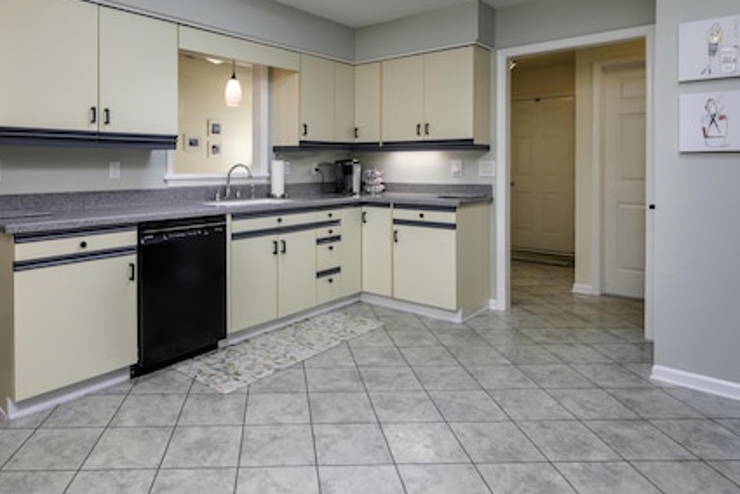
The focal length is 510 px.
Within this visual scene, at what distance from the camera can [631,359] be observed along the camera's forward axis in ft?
10.7

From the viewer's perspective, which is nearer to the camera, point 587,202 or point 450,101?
point 450,101

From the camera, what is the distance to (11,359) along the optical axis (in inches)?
93.0

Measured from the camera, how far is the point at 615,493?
6.32 ft

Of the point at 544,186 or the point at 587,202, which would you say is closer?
the point at 587,202

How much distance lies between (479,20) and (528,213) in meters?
3.53

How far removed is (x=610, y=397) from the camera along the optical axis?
2.71m

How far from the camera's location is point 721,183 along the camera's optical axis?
2.66m

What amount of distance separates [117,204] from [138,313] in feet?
2.80

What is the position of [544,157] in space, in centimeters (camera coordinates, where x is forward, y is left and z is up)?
(672, -231, 121)

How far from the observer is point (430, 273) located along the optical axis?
3.99m

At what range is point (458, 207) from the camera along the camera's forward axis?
151 inches

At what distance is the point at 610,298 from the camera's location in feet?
15.7

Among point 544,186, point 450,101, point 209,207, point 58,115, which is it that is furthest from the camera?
point 544,186

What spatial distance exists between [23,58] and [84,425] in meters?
1.86

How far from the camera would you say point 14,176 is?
2.76 meters

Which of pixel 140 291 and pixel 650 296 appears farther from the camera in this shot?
pixel 650 296

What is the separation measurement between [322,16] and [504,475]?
3741mm

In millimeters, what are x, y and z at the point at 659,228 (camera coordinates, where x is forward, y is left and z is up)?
(2876, -1614, 111)

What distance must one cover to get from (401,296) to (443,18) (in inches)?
91.1

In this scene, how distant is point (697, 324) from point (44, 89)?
12.2 feet

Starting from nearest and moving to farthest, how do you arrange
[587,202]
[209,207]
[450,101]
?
[209,207] → [450,101] → [587,202]

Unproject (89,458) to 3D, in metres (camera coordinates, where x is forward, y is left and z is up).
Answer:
(2.10, 1.15, -0.86)
